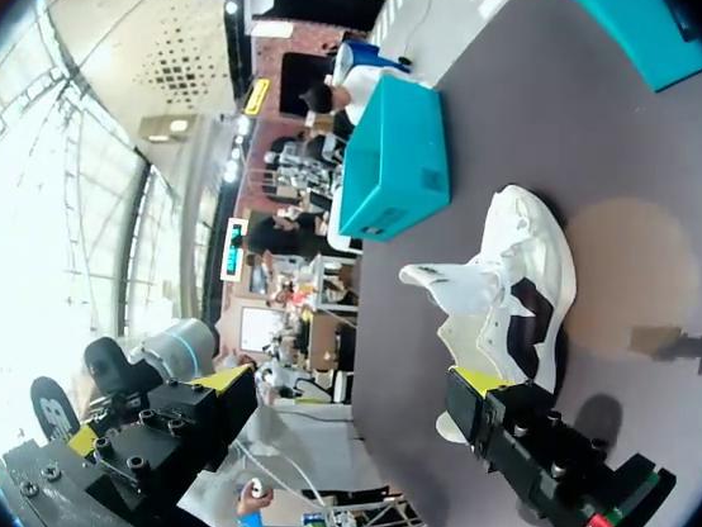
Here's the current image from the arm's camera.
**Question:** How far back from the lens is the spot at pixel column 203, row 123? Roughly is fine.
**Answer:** The spot at pixel column 203, row 123 sits about 205 inches away.

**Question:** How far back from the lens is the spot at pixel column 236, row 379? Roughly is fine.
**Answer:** The spot at pixel column 236, row 379 sits about 4 inches away.

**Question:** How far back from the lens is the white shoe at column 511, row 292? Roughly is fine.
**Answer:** The white shoe at column 511, row 292 sits about 9 inches away.

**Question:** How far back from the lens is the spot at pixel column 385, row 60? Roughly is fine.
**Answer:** The spot at pixel column 385, row 60 sits about 98 inches away.

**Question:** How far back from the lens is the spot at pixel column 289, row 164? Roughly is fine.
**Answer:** The spot at pixel column 289, row 164 sits about 182 inches away.

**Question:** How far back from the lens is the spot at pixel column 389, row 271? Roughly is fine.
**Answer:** The spot at pixel column 389, row 271 sits about 29 inches away.

